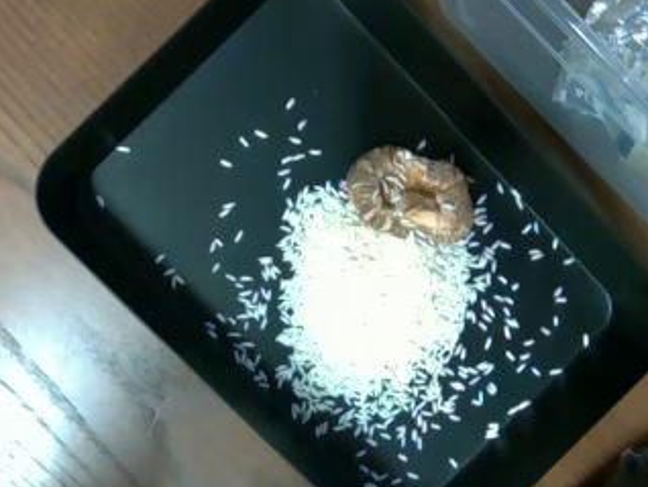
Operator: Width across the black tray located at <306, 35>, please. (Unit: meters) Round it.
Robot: 0.20 m
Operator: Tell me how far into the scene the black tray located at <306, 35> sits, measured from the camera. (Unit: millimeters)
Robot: 331 mm
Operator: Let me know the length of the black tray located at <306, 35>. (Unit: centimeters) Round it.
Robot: 28 cm
